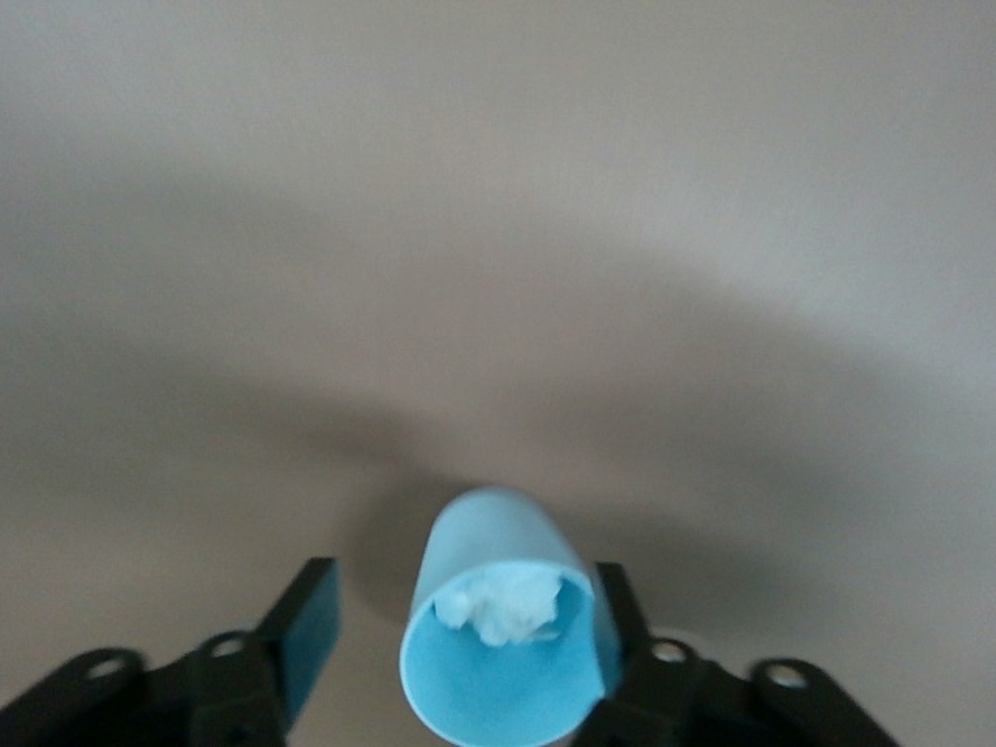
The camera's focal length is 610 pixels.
**Question:** Say the move that gets the fingers lined up with the blue cup at (490, 537). Report lengths in cm.
**Answer:** Move 0.6 centimetres right and 0.0 centimetres up.

**Question:** what is distance of the blue cup at (490, 537) to the camera
Report lengths in cm.
**Answer:** Somewhere near 21.9 centimetres.

